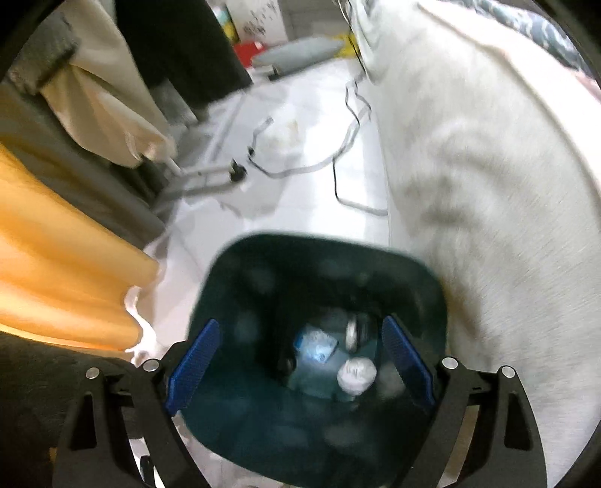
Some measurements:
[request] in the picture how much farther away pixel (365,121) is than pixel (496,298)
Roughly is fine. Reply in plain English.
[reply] The additional distance from the camera to pixel (365,121), beyond pixel (496,298), is 549 mm.
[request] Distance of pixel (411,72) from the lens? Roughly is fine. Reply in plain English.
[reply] The camera's distance to pixel (411,72) comes out to 207 mm.
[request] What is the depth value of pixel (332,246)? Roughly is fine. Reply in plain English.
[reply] The camera's distance to pixel (332,246) comes out to 209 mm.
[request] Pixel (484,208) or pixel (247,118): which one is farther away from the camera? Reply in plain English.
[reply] In this photo, of pixel (484,208) and pixel (247,118), the more distant one is pixel (247,118).
